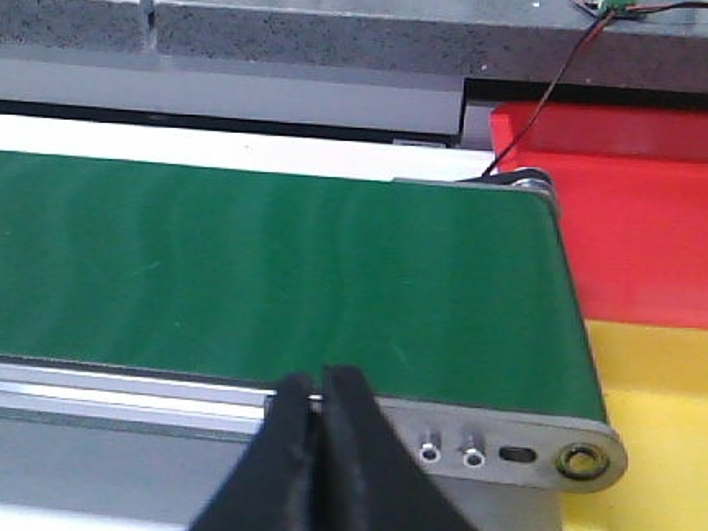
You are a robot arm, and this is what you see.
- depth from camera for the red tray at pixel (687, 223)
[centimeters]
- 50.6cm
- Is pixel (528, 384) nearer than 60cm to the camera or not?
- Yep
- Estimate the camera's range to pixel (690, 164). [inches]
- 22.5in
